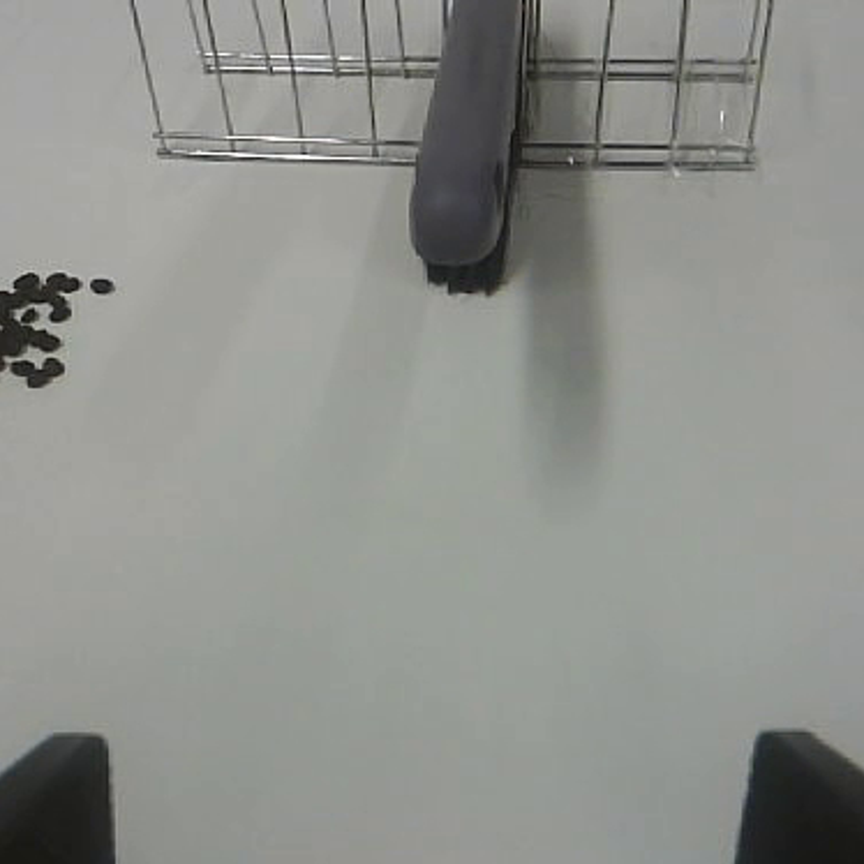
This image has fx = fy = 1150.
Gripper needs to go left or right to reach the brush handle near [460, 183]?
right

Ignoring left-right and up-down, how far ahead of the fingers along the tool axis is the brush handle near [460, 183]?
about 25.5 cm

